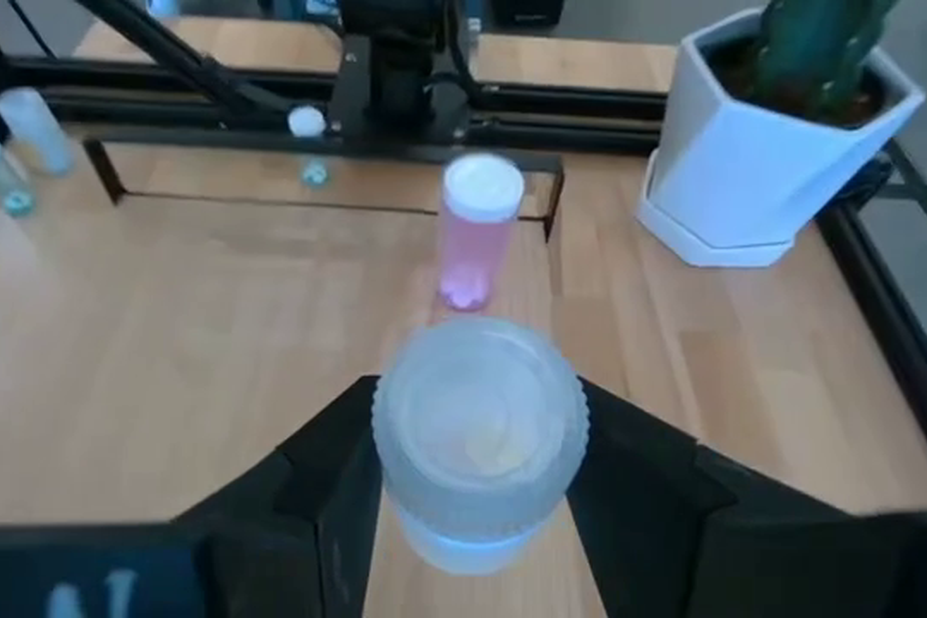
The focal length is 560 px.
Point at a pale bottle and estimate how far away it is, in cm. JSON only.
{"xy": [478, 436], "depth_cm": 8.3}
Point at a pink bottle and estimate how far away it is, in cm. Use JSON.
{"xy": [474, 239], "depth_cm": 19.1}
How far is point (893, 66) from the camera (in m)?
0.354
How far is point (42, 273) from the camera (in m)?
0.413
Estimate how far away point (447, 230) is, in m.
0.197
